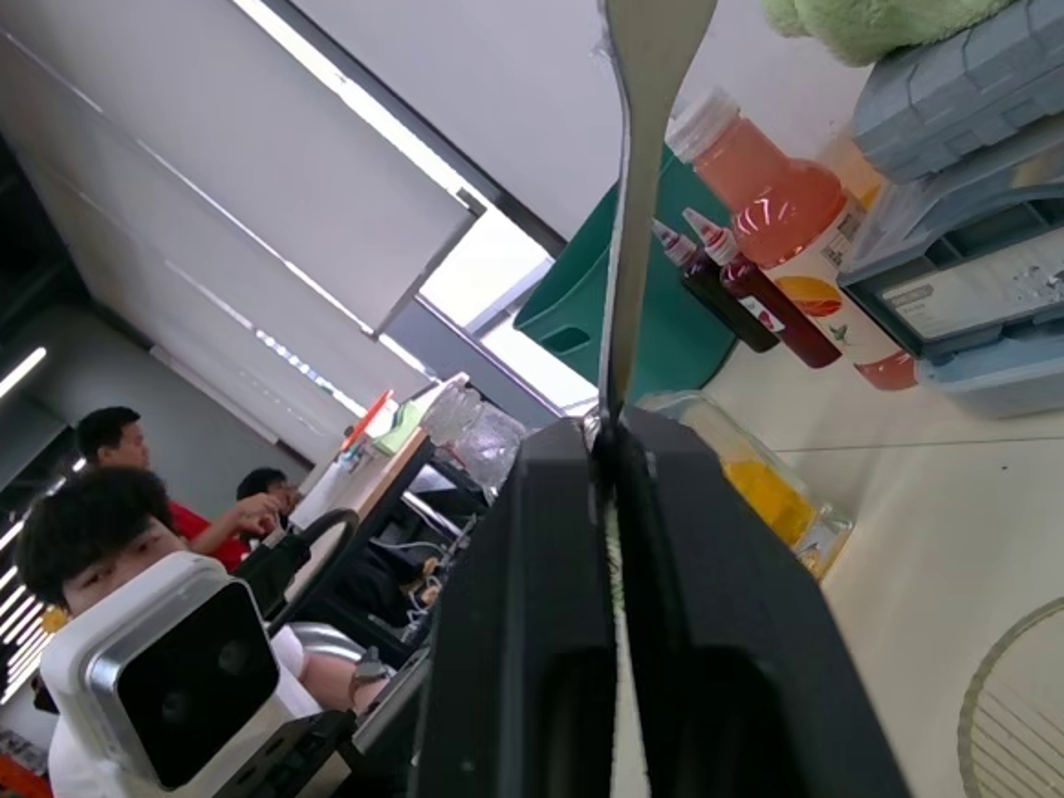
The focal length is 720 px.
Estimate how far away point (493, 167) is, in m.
1.389
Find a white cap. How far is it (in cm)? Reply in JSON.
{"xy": [705, 119], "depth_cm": 38.0}
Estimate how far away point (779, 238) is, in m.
0.386
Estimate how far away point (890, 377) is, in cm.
40.9
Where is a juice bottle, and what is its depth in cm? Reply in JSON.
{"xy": [795, 216], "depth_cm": 38.0}
